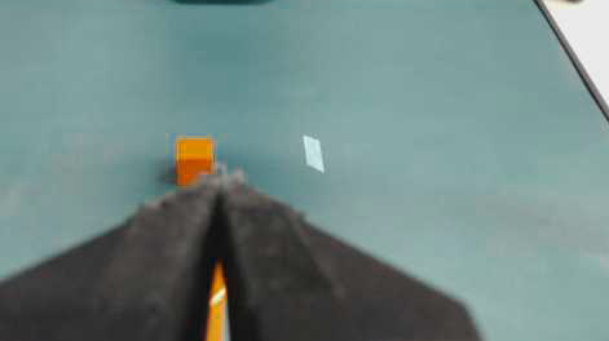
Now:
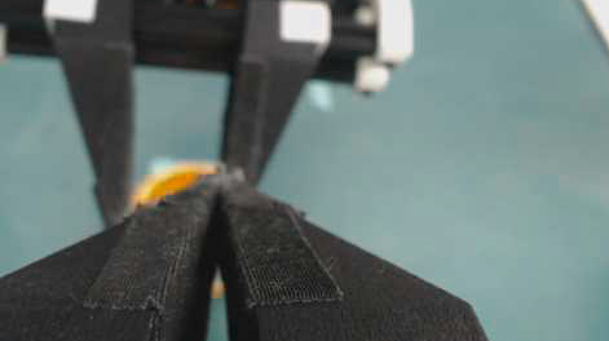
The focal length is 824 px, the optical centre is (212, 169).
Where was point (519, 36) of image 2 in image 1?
[514, 96]
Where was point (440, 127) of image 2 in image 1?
[438, 188]
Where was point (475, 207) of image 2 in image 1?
[477, 272]
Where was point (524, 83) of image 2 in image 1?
[521, 143]
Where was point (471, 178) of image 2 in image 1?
[471, 242]
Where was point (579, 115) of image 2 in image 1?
[579, 177]
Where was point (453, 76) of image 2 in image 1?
[449, 137]
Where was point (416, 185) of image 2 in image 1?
[416, 249]
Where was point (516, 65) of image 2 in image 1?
[512, 125]
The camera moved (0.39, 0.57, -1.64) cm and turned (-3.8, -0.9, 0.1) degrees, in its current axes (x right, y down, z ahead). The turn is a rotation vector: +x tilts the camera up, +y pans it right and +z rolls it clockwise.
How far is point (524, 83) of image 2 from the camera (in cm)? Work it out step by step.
Match in image 1: (521, 143)
Lens distortion: small
With the camera's turn undone = (521, 143) rotated by (3.8, 0.9, -0.1) degrees = (537, 87)
Shift in x = 537 - 524 = 13 px
Pixels from centre = 537 - 212 = 325 px
Depth = (focal length * move right - pixels from centre * move ahead) / shift = (824 * 0.39 - 325 * (-1.64)) / 13 = (321.36 - (-533)) / 13 = 854.36 / 13 = 65.7 cm
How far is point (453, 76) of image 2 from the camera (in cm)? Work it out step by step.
Match in image 1: (449, 137)
Lens distortion: small
With the camera's turn undone = (449, 137) rotated by (3.8, 0.9, -0.1) degrees = (464, 81)
Shift in x = 464 - 453 = 11 px
Pixels from centre = 464 - 212 = 252 px
Depth = (focal length * move right - pixels from centre * move ahead) / shift = (824 * 0.39 - 252 * (-1.64)) / 11 = (321.36 - (-413.28)) / 11 = 734.64 / 11 = 66.8 cm
